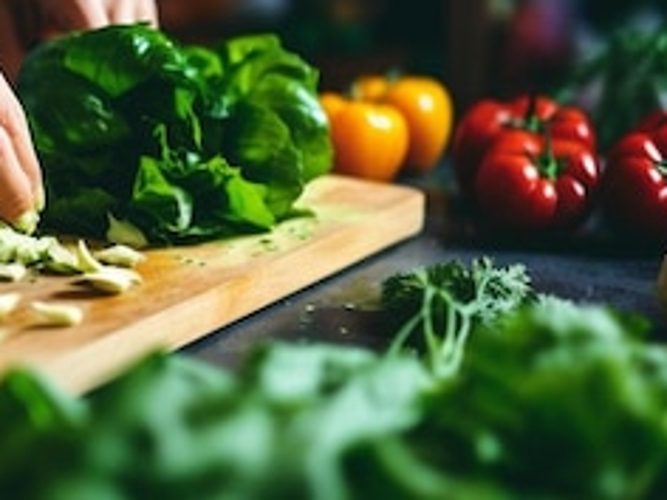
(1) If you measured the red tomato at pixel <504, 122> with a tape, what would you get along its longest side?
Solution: 0.06m
